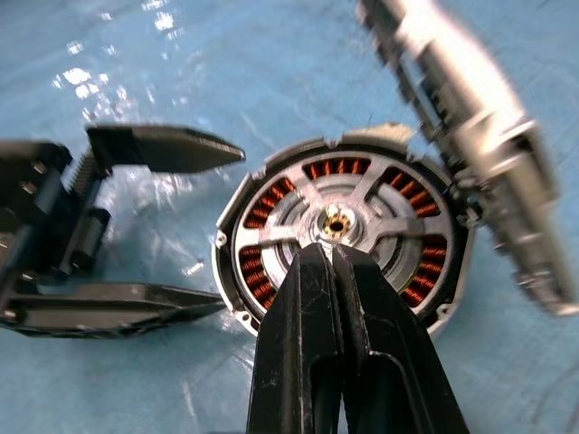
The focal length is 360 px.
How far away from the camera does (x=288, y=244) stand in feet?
0.45

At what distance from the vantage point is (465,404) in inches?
4.96

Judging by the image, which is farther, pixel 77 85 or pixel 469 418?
pixel 77 85

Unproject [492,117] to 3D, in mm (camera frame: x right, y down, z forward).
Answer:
(44, -22, 76)

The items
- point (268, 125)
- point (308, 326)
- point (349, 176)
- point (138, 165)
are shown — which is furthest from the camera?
point (268, 125)

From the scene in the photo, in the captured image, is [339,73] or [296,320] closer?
[296,320]

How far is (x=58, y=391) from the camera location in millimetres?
163

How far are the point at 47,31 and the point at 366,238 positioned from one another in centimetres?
47.5

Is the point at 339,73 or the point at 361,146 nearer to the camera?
the point at 361,146

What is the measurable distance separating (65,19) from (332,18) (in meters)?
0.34

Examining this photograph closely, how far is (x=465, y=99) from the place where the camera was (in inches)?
3.10

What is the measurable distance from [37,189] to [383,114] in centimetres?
17.4

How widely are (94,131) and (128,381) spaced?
117 millimetres

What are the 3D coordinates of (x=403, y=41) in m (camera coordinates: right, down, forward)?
(0.028, -0.043, 0.085)

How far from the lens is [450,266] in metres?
0.12

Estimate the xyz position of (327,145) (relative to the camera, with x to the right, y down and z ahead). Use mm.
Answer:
(16, -30, 146)

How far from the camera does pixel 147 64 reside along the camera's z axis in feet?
1.01

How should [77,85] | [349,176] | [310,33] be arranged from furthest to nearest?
[77,85]
[310,33]
[349,176]

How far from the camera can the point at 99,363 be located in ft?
0.55

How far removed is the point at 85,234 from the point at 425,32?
6.30 inches

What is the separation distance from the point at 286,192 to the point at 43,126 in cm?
26.1

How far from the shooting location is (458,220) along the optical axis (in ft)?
0.40

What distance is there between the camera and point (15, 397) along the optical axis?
16.6 cm
